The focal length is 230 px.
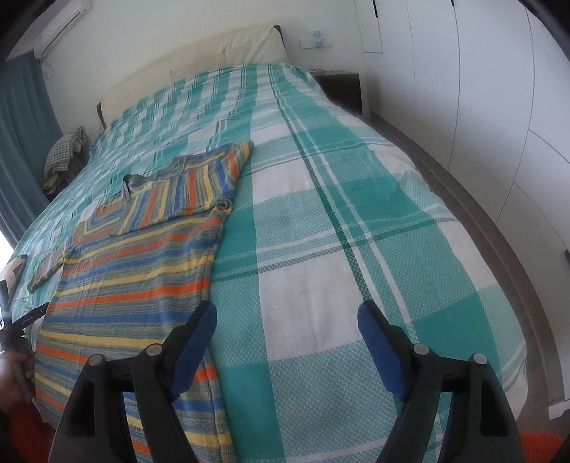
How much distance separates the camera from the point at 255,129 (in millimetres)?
437

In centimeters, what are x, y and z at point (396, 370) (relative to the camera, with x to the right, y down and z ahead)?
(4.0, 4.9, 6.2)

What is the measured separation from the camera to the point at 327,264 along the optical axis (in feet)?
0.586

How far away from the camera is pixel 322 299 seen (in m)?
0.158

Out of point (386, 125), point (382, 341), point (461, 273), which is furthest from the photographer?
point (386, 125)

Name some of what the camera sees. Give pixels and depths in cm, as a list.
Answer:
- striped sweater [143, 270]: 22.3 cm

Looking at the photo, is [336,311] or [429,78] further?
[429,78]

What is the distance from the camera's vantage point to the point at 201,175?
346mm

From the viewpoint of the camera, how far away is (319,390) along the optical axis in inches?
4.55

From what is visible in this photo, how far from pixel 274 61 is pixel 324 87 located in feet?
1.324

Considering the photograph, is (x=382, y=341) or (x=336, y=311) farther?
(x=336, y=311)

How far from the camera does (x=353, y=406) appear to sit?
0.103 m

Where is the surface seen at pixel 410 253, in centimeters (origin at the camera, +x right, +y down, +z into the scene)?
(10.4, 1.7, 16.6)

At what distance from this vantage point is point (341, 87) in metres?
1.273

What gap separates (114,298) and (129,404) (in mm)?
128

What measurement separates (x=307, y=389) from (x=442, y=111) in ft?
3.867

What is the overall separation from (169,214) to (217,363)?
0.218m

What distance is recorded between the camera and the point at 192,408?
0.114m
